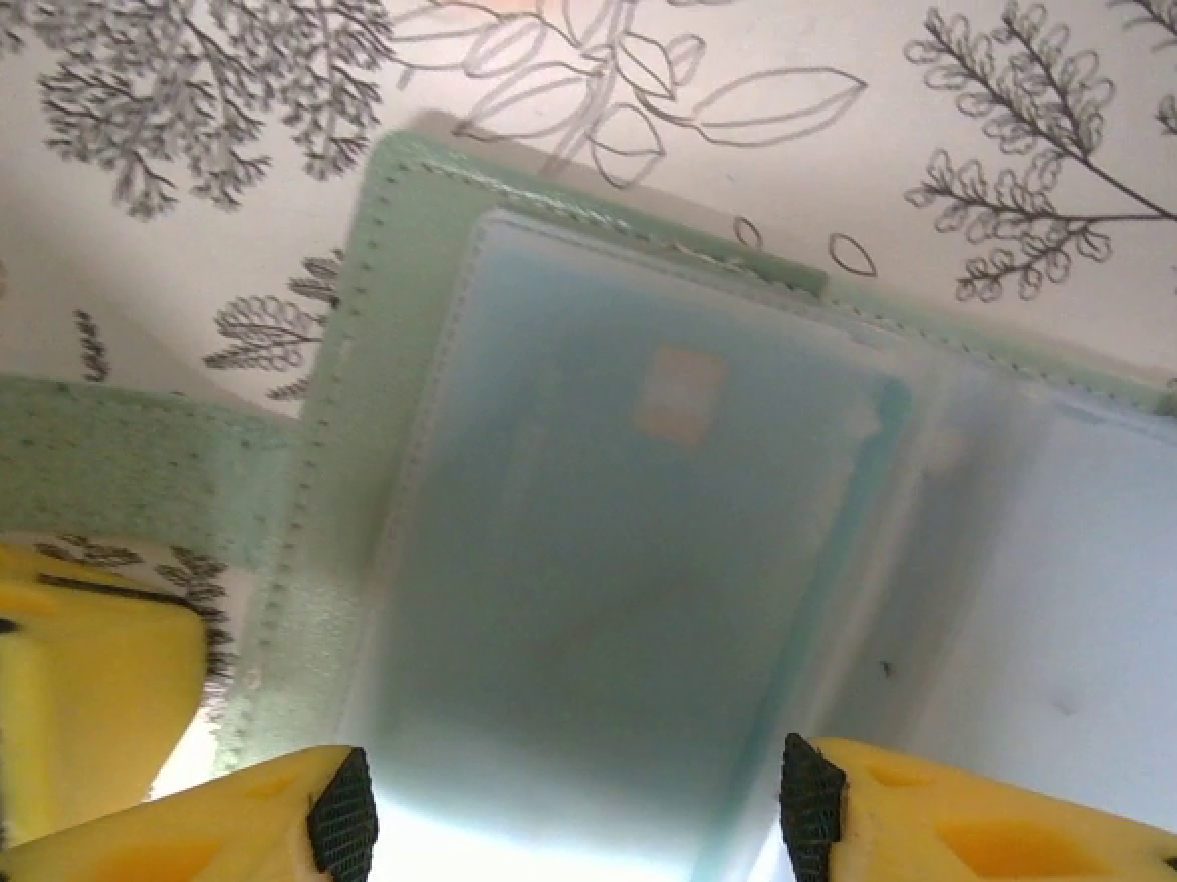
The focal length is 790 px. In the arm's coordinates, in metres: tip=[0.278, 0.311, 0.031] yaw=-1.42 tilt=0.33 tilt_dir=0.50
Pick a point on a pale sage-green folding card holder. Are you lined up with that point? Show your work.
Pale sage-green folding card holder: at (352, 400)
Where the gripper would land: (591, 714)
Offset right in the image ≈ -0.032 m
Offset up in the image ≈ 0.045 m
Image right, in the arm's axes = (cos(yaw), sin(yaw)) = (cos(-1.42), sin(-1.42)) = (0.150, -0.989)
Image up, in the arm's axes = (-sin(yaw), cos(yaw)) = (0.989, 0.150)
Move = offset right × image right + offset up × image up = -0.032 × (0.150, -0.989) + 0.045 × (0.989, 0.150) = (0.040, 0.038) m
Goal = tip + move = (0.278, 0.311) + (0.040, 0.038) = (0.318, 0.349) m
Length of the move = √(0.040² + 0.038²) = 0.055 m
Lined up (within 0.02 m)? 0.055 ≥ 0.02, so no
